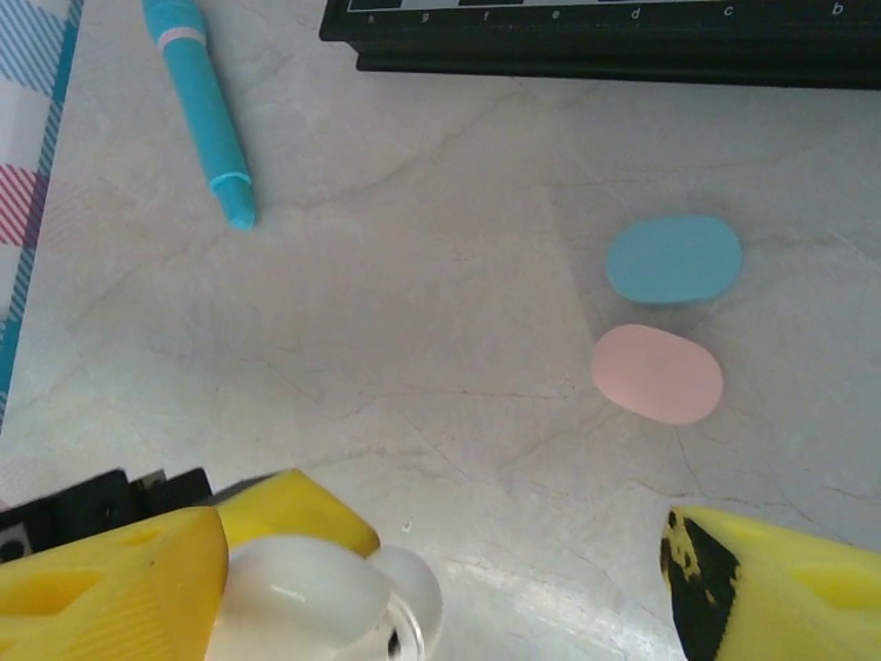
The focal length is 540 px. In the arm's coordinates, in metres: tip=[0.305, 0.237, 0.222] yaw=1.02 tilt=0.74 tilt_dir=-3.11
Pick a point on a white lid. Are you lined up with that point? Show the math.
White lid: pixel (296, 599)
Going straight down, the gripper lands at: (626, 448)
Gap right in the image ≈ -0.024 m
Gap up in the image ≈ -0.011 m
Image right, in the arm's axes = (cos(yaw), sin(yaw)) = (cos(1.02), sin(1.02)) = (0.523, 0.852)
Image up, in the arm's axes = (-sin(yaw), cos(yaw)) = (-0.852, 0.523)
Move = gap right × image right + gap up × image up = -0.024 × (0.523, 0.852) + (-0.011) × (-0.852, 0.523) = (-0.003, -0.026) m
New position = tip + move = (0.305, 0.237) + (-0.003, -0.026) = (0.302, 0.211) m
Distance to move = √((-0.003)² + (-0.026)²) = 0.026 m
Lined up (within 0.02 m)? 0.026 ≥ 0.02, so no
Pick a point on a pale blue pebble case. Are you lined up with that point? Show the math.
Pale blue pebble case: pixel (673, 260)
Going straight down, the gripper lands at: (626, 448)
Gap right in the image ≈ 0.031 m
Gap up in the image ≈ 0.088 m
Image right, in the arm's axes = (cos(yaw), sin(yaw)) = (cos(1.02), sin(1.02)) = (0.523, 0.852)
Image up, in the arm's axes = (-sin(yaw), cos(yaw)) = (-0.852, 0.523)
Move = gap right × image right + gap up × image up = 0.031 × (0.523, 0.852) + 0.088 × (-0.852, 0.523) = (-0.059, 0.072) m
New position = tip + move = (0.305, 0.237) + (-0.059, 0.072) = (0.246, 0.309) m
Distance to move = √((-0.059)² + 0.072²) = 0.093 m
Lined up (within 0.02 m)? 0.093 ≥ 0.02, so no
